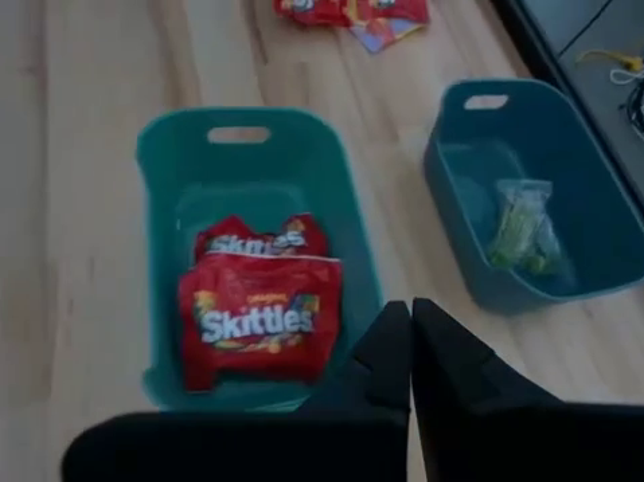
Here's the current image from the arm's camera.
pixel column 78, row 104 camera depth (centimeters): 29
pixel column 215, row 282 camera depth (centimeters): 22
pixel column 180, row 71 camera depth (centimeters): 32
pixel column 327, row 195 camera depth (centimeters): 26
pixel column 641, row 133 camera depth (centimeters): 167
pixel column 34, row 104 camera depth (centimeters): 29
